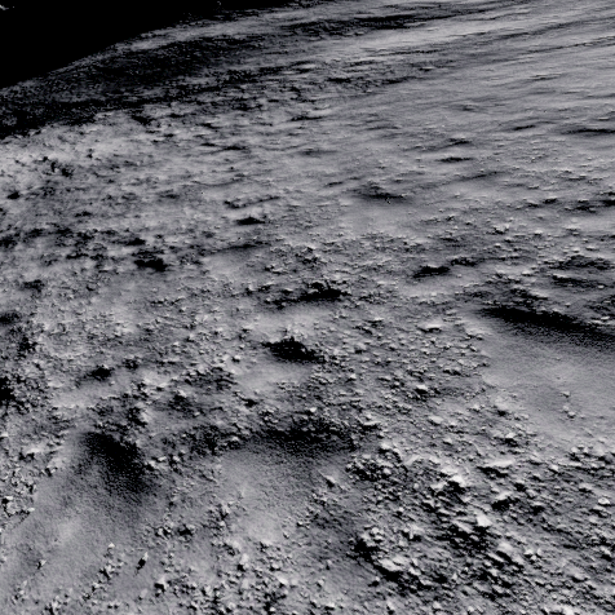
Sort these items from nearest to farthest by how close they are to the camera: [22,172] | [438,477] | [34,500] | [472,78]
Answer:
[438,477], [34,500], [472,78], [22,172]

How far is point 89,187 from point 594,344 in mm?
14191

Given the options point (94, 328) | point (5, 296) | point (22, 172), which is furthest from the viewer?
point (22, 172)

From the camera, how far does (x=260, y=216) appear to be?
309 inches

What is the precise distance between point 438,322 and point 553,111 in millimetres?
7781

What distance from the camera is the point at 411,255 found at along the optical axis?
5480 mm

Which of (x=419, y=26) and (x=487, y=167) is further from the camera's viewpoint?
(x=419, y=26)

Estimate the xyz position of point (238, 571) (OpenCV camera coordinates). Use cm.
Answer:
(-45, 171, 259)

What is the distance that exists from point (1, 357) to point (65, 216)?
6.81m

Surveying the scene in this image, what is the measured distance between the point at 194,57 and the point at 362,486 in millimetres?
38990

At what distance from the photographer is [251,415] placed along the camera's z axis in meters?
3.70

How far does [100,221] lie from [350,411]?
29.1ft

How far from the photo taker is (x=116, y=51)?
4252 centimetres

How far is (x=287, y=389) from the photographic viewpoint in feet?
12.7

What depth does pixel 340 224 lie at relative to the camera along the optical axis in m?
6.77

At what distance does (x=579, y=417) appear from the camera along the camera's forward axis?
3.05 metres

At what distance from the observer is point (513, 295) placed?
14.3 feet

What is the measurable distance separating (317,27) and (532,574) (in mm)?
42266

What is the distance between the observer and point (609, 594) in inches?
85.4

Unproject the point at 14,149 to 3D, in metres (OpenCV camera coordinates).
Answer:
(-15.76, -8.47, 21.79)

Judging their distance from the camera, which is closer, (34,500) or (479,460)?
(479,460)

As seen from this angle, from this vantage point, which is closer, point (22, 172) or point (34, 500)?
point (34, 500)

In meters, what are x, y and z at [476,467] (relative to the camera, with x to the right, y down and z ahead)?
(1.16, 1.11, 2.89)
